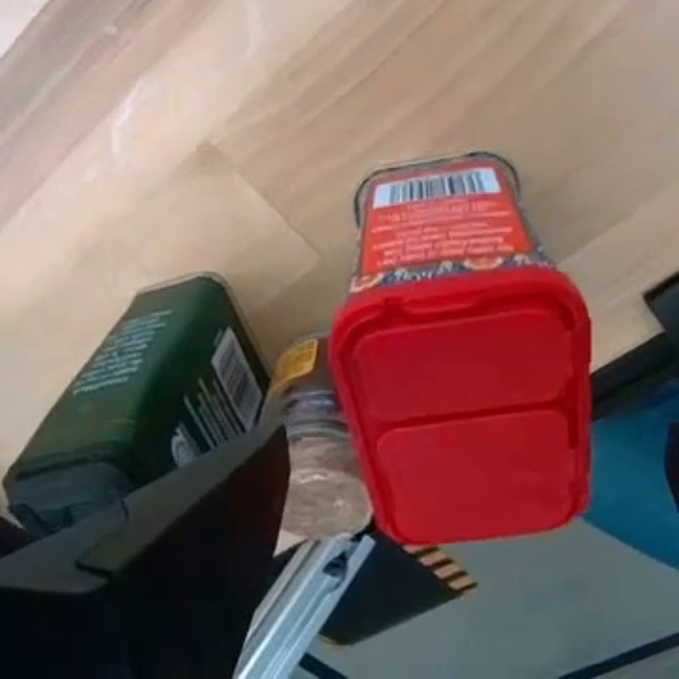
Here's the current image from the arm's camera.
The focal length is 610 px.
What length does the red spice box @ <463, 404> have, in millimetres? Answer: Somewhere around 96 mm.
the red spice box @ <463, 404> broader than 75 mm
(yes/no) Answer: No
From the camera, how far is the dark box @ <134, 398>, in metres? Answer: 0.140 m or so.
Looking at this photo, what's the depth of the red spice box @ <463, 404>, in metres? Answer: 0.117 m, roughly.
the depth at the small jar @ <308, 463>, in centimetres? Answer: Estimated at 15.5 cm.
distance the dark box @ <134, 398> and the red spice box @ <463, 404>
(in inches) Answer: Approximately 3.0 in.
